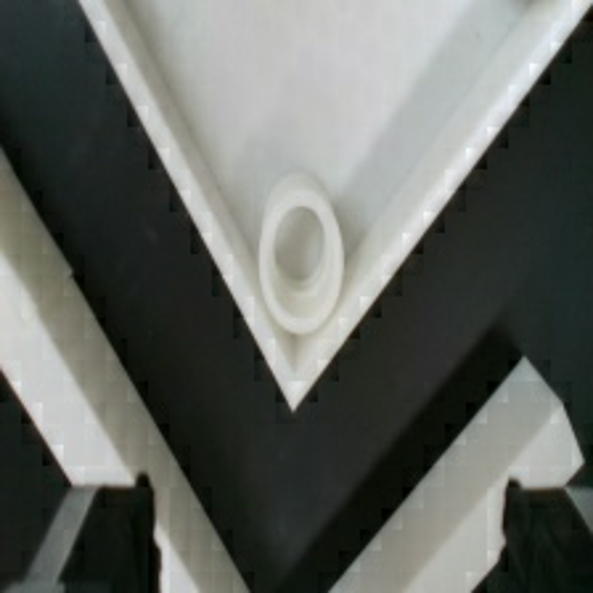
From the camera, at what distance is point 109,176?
0.18 meters

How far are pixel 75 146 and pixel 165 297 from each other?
0.05 m

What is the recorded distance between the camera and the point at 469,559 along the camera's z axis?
18.4cm

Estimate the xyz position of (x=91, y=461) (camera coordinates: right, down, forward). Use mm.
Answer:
(-84, 39, 169)

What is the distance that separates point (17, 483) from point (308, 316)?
0.15 m

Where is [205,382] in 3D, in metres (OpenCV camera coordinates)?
(-0.045, 0.024, 0.195)

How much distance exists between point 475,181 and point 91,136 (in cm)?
16.4

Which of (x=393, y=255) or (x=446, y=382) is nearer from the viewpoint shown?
(x=393, y=255)

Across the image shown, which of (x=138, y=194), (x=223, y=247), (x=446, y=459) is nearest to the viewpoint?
(x=223, y=247)

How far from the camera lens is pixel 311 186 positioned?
159mm

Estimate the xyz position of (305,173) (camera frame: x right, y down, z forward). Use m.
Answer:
(0.002, -0.028, 0.176)

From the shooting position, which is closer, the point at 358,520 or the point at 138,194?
the point at 138,194

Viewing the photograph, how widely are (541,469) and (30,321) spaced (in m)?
0.21

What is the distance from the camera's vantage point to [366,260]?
0.553 ft

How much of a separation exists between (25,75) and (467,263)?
193 mm

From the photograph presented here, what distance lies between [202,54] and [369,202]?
7.7cm

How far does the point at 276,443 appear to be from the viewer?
0.20 metres

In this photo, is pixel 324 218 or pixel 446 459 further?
pixel 446 459

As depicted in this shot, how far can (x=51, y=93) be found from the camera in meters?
0.17

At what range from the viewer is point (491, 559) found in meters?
0.18

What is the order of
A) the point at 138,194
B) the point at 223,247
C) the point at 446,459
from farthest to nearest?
the point at 446,459
the point at 138,194
the point at 223,247

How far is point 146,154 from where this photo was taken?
0.18 metres

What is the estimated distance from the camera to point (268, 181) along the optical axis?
6.93 inches
